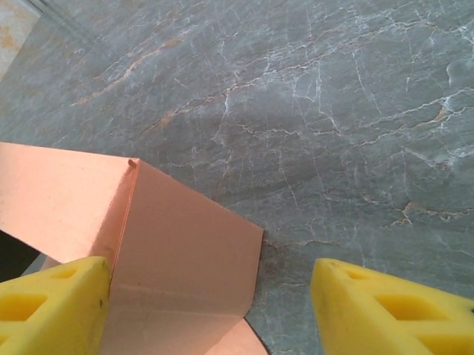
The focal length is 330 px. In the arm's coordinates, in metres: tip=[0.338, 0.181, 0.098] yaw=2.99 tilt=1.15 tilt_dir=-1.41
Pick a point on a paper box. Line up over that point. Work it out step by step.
Paper box: pixel (184, 254)
Going straight down, the gripper lands at: (315, 310)
Offset right in the image ≈ -0.024 m
Offset up in the image ≈ 0.013 m
Image right, in the arm's axes = (cos(yaw), sin(yaw)) = (cos(2.99), sin(2.99)) = (-0.989, 0.151)
Image up, in the arm's axes = (-sin(yaw), cos(yaw)) = (-0.151, -0.989)
Move = offset right · image right + offset up · image up = -0.024 · (-0.989, 0.151) + 0.013 · (-0.151, -0.989) = (0.022, -0.016) m
Target = tip + move = (0.338, 0.181) + (0.022, -0.016) = (0.360, 0.165) m
Length of the move = √(0.022² + (-0.016)²) = 0.027 m
Already lined up (within 0.02 m)? 0.027 ≥ 0.02, so no
